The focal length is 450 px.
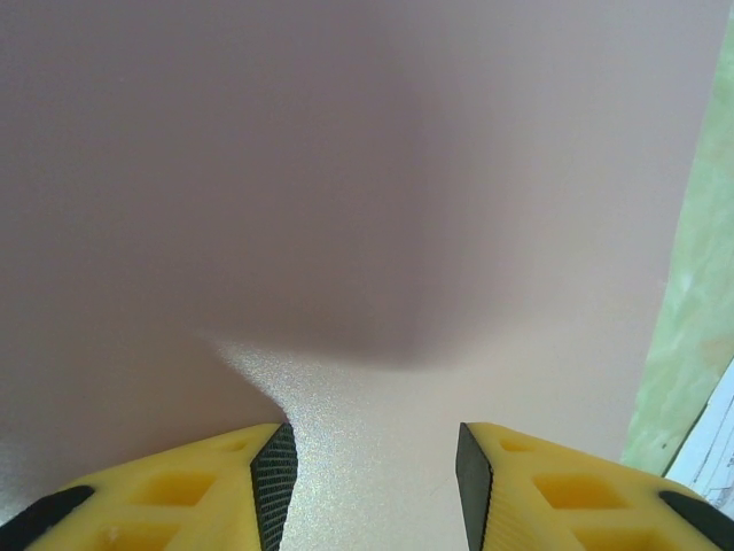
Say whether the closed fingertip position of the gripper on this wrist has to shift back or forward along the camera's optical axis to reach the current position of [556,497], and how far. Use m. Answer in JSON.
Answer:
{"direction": "back", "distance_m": 0.024}

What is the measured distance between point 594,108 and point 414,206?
54 mm

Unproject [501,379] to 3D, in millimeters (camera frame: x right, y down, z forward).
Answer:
(35, 27, 118)

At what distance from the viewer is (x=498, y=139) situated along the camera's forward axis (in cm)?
9.5

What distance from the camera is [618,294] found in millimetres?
133

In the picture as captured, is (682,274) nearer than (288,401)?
No

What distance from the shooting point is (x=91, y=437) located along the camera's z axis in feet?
0.239

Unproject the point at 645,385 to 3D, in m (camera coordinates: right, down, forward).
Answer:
(0.098, 0.039, 0.157)

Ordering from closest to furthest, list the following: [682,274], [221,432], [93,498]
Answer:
[93,498] → [221,432] → [682,274]

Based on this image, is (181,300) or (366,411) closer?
(181,300)

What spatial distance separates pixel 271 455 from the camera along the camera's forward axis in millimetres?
79

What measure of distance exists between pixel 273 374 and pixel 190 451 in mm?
19

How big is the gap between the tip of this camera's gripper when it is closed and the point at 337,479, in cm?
1.9

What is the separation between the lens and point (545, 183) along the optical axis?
10.5cm

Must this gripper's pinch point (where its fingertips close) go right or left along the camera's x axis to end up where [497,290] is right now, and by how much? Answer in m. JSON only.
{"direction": "right", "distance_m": 0.030}

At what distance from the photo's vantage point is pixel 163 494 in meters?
0.069

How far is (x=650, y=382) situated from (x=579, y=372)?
1.79 inches

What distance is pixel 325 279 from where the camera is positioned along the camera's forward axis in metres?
0.086

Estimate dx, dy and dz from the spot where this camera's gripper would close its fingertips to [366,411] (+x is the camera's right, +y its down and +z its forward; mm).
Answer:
(-1, 0, 5)

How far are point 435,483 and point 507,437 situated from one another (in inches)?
1.81

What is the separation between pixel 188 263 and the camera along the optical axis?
0.072 meters

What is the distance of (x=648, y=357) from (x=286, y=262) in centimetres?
13.5

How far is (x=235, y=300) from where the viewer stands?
7.8 centimetres

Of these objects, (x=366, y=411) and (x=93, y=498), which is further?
(x=366, y=411)

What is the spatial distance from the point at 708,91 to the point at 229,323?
14.2 cm

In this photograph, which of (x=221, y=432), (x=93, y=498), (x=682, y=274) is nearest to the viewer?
(x=93, y=498)

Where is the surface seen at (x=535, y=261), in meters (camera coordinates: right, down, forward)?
(0.042, -0.003, 0.111)
